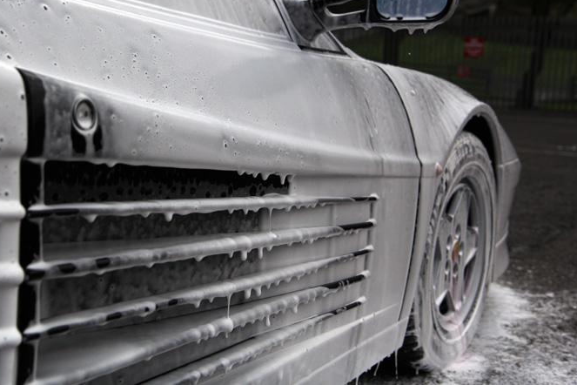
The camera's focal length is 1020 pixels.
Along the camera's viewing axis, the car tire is 2.7 m out.
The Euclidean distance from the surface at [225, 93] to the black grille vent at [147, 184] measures 0.3 m.
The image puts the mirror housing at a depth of 2.1 m.
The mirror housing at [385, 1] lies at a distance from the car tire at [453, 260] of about 0.9 m.
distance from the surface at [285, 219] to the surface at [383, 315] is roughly 0.5 m
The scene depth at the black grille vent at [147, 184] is 1.6 m.
